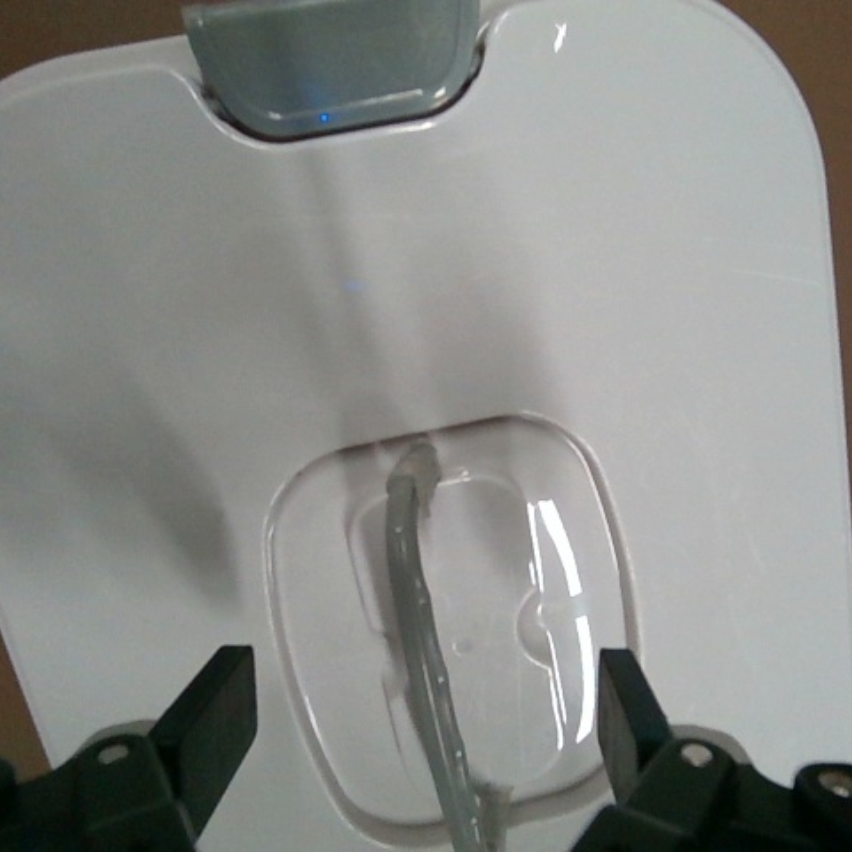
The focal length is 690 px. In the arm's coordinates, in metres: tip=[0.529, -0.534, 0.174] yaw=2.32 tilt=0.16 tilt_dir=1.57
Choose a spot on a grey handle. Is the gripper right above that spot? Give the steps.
Grey handle: pixel (416, 588)
Going straight down, the gripper lands at: (420, 644)
Offset right in the image ≈ -0.001 m
Offset up in the image ≈ 0.017 m
Image right, in the arm's axes = (cos(yaw), sin(yaw)) = (cos(2.32), sin(2.32)) = (-0.681, 0.732)
Image up, in the arm's axes = (-sin(yaw), cos(yaw)) = (-0.732, -0.681)
Move = offset right × image right + offset up × image up = -0.001 × (-0.681, 0.732) + 0.017 × (-0.732, -0.681) = (-0.012, -0.012) m
Goal = tip + move = (0.529, -0.534) + (-0.012, -0.012) = (0.517, -0.546) m
Length of the move = √((-0.012)² + (-0.012)²) = 0.017 m
Lined up (within 0.02 m)? 0.017 < 0.02, so yes
